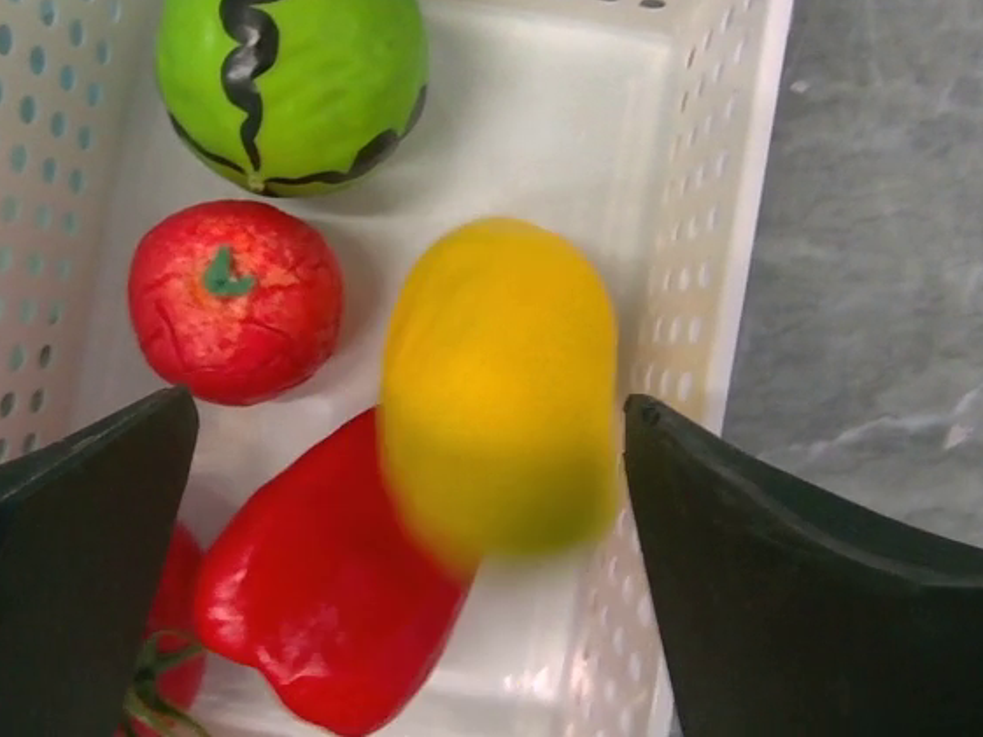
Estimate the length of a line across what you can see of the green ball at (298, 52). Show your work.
Real size ≈ 7.5 cm
Edge pixels: (156, 52), (428, 52)
Size in the image = 428 - 156 = 272 px
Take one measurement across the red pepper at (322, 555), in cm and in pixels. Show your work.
Real size ≈ 6.6 cm
Edge pixels: (252, 497), (440, 654)
Size in the image = √((440 - 252)² + (654 - 497)²) = 245 px
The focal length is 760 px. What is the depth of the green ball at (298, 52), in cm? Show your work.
Distance from the camera = focal length · real size / size in the image = 760 · 7.5 / 272 = 21.0 cm
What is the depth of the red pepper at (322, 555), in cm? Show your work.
Distance from the camera = focal length · real size / size in the image = 760 · 6.6 / 245 = 20.5 cm
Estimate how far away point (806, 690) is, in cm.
7.5
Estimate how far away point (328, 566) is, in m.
0.199
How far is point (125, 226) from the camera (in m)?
0.272
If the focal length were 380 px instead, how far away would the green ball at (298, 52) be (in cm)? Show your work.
Distance from the camera = focal length · real size / size in the image = 380 · 7.5 / 272 = 10.5 cm
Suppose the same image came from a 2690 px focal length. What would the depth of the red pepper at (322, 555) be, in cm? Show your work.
Distance from the camera = focal length · real size / size in the image = 2690 · 6.6 / 245 = 72.5 cm
